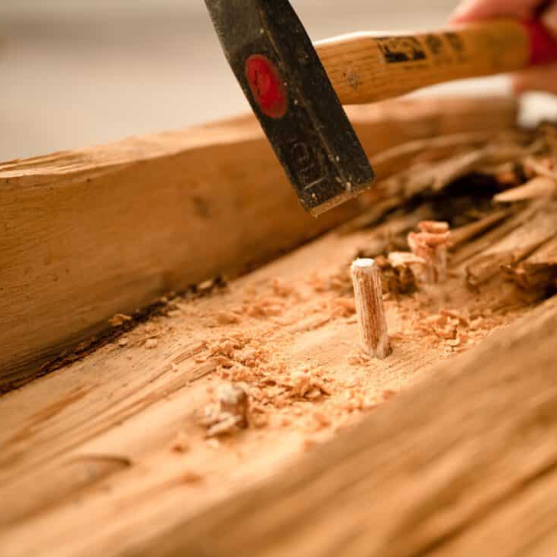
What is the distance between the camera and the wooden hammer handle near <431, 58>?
13 inches
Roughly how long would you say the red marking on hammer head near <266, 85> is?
1 inch
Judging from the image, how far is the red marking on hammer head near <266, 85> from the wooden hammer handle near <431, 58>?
3 inches
